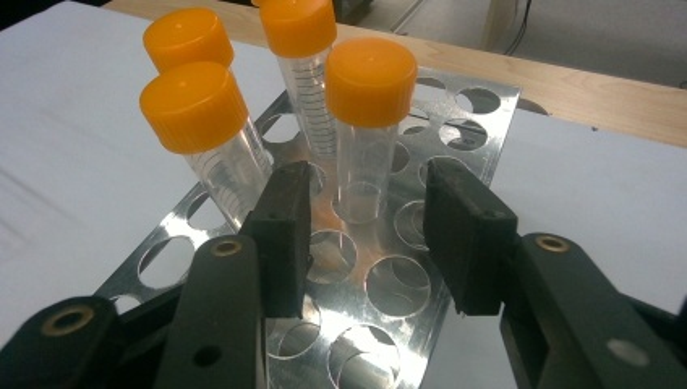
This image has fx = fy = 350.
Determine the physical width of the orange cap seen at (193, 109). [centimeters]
Close to 2cm.
